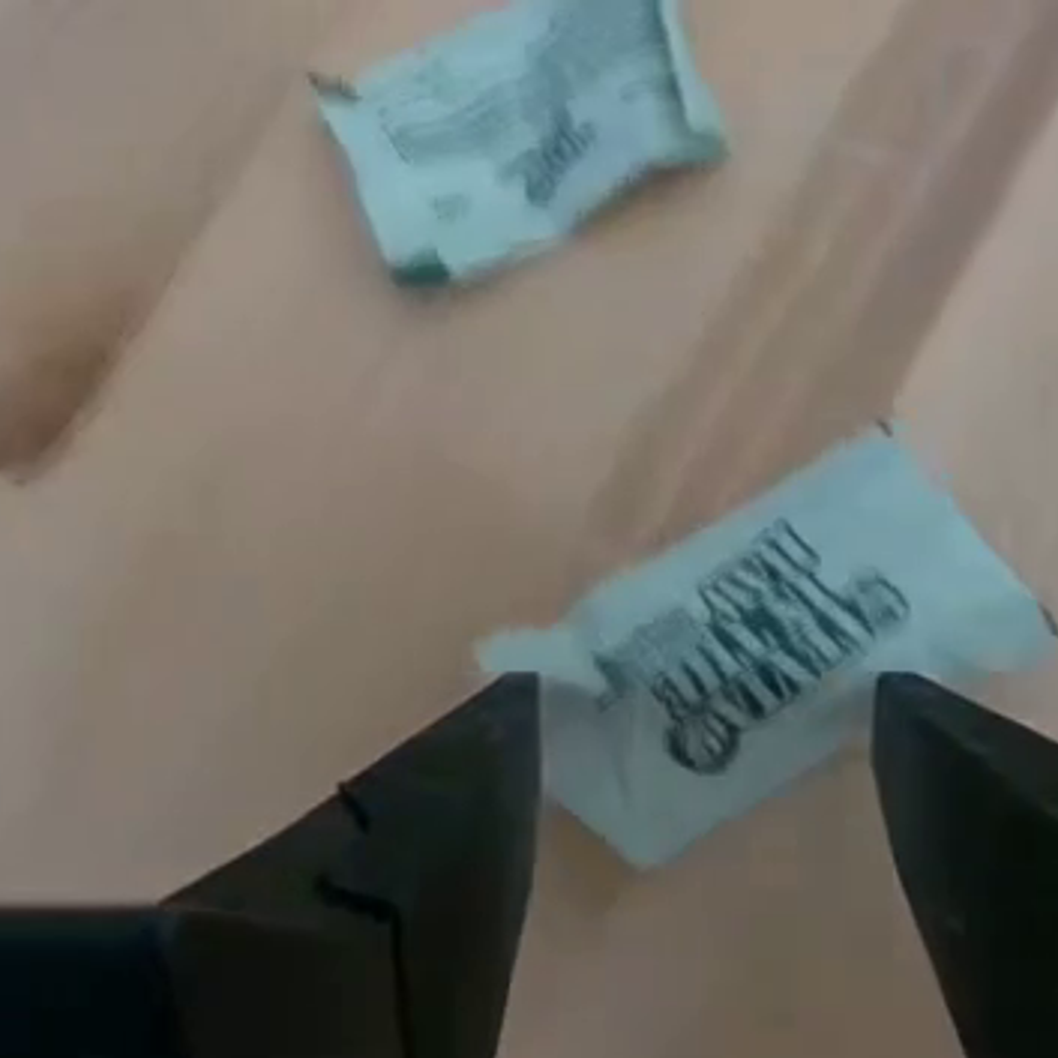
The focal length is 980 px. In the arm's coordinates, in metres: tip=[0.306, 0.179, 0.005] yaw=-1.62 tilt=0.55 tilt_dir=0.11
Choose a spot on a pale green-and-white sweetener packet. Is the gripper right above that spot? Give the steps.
Pale green-and-white sweetener packet: pixel (771, 651)
Spot straight below the gripper: (705, 712)
Gap right in the image ≈ 0.009 m
Gap up in the image ≈ 0.007 m
Image right, in the arm's axes = (cos(yaw), sin(yaw)) = (cos(-1.62), sin(-1.62)) = (-0.049, -0.999)
Image up, in the arm's axes = (-sin(yaw), cos(yaw)) = (0.999, -0.049)
Move = gap right · image right + gap up · image up = 0.009 · (-0.049, -0.999) + 0.007 · (0.999, -0.049) = (0.007, -0.009) m
Target = tip + move = (0.306, 0.179) + (0.007, -0.009) = (0.313, 0.170) m
Distance to move = √(0.007² + (-0.009)²) = 0.011 m
Lined up (within 0.02 m)? 0.011 < 0.02, so yes
